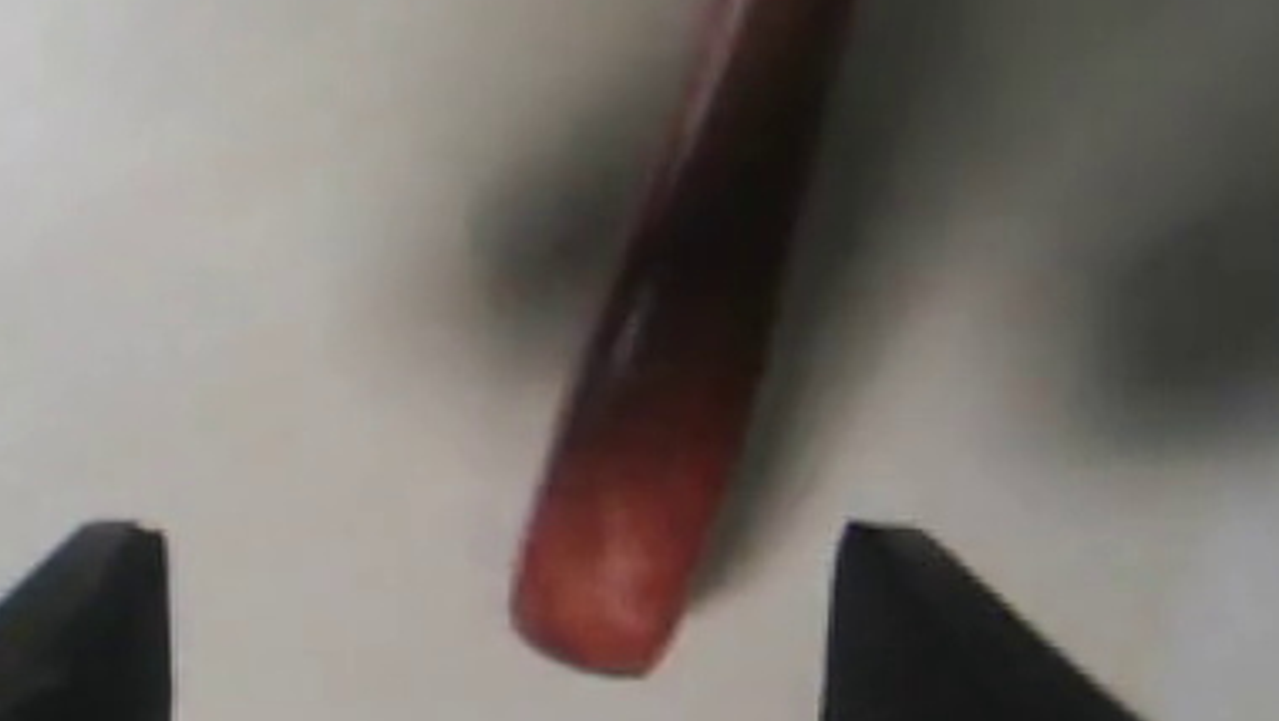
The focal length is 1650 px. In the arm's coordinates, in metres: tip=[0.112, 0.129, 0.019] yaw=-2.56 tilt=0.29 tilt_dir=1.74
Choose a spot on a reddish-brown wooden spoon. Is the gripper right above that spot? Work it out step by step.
Reddish-brown wooden spoon: pixel (658, 419)
Spot straight below the gripper: (530, 487)
Gap right in the image ≈ 0.009 m
Gap up in the image ≈ 0.011 m
Image right, in the arm's axes = (cos(yaw), sin(yaw)) = (cos(-2.56), sin(-2.56)) = (-0.836, -0.549)
Image up, in the arm's axes = (-sin(yaw), cos(yaw)) = (0.549, -0.836)
Move = gap right × image right + gap up × image up = 0.009 × (-0.836, -0.549) + 0.011 × (0.549, -0.836) = (-0.001, -0.014) m
Goal = tip + move = (0.112, 0.129) + (-0.001, -0.014) = (0.111, 0.115) m
Length of the move = √((-0.001)² + (-0.014)²) = 0.014 m
Lined up (within 0.02 m)? 0.014 < 0.02, so yes
